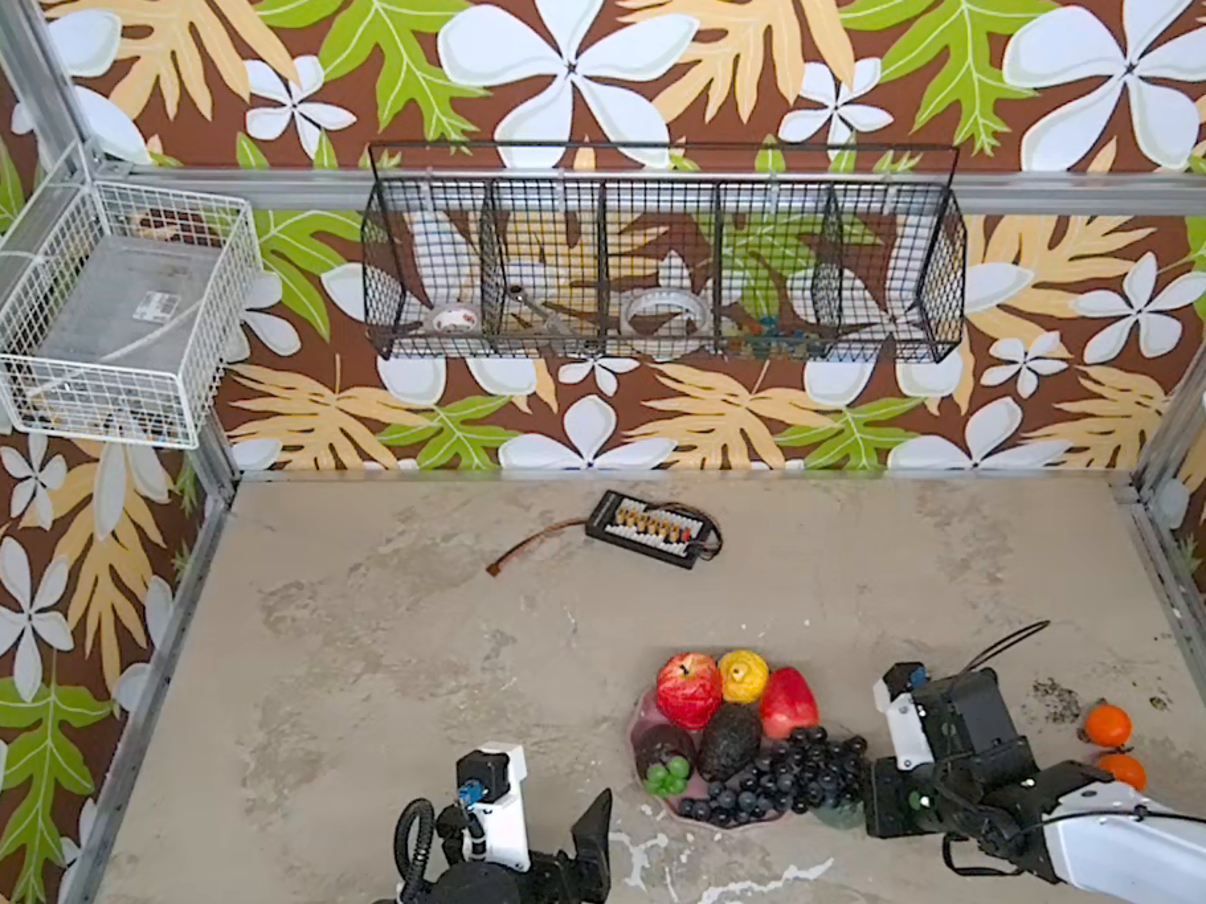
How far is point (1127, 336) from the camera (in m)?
1.11
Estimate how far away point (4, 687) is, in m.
0.83
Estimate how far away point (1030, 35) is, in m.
0.85
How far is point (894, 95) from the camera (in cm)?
88.7
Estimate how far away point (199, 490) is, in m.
1.23
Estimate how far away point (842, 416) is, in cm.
119.7
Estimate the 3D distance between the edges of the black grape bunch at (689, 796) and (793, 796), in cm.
9.9
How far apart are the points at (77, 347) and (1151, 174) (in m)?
1.01
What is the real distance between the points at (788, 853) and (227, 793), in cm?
55.4
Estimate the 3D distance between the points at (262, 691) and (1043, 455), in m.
0.98
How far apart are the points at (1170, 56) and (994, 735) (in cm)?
63.6
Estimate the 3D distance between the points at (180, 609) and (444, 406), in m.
0.39
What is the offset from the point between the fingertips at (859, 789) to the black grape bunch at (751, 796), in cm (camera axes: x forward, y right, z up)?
-2.1, -10.6, -0.2
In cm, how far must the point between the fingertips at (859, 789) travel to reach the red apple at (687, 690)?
18.8
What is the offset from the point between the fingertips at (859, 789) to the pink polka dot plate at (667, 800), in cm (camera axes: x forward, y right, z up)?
0.1, -18.3, -1.0
